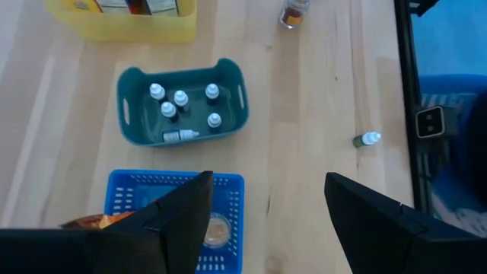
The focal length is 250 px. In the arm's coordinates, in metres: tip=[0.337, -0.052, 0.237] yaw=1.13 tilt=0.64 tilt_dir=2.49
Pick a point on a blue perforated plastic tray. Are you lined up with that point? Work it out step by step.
Blue perforated plastic tray: pixel (231, 209)
Spot straight below the gripper: (228, 200)
Offset right in the picture ≈ 0.004 m
Offset up in the picture ≈ -0.011 m
Picture right, in the arm's axes = (cos(yaw), sin(yaw)) = (cos(1.13), sin(1.13)) = (0.427, 0.904)
Picture up, in the arm's axes = (-sin(yaw), cos(yaw)) = (-0.904, 0.427)
Move = offset right * picture right + offset up * picture up = 0.004 * (0.427, 0.904) + (-0.011) * (-0.904, 0.427) = (0.012, -0.001) m
Target = tip + move = (0.337, -0.052) + (0.012, -0.001) = (0.349, -0.053) m
Distance to move = sqrt(0.012^2 + (-0.001)^2) = 0.012 m
Lined up (within 0.02 m)? 0.012 < 0.02, so yes
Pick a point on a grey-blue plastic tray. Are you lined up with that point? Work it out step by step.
Grey-blue plastic tray: pixel (134, 125)
Spot straight below the gripper: (228, 200)
Offset right in the picture ≈ -0.125 m
Offset up in the picture ≈ 0.095 m
Picture right, in the arm's axes = (cos(yaw), sin(yaw)) = (cos(1.13), sin(1.13)) = (0.427, 0.904)
Picture up, in the arm's axes = (-sin(yaw), cos(yaw)) = (-0.904, 0.427)
Move = offset right * picture right + offset up * picture up = -0.125 * (0.427, 0.904) + 0.095 * (-0.904, 0.427) = (-0.139, -0.072) m
Target = tip + move = (0.337, -0.052) + (-0.139, -0.072) = (0.198, -0.124) m
Distance to move = sqrt((-0.139)^2 + (-0.072)^2) = 0.157 m
Lined up (within 0.02 m)? 0.157 >= 0.02, so no
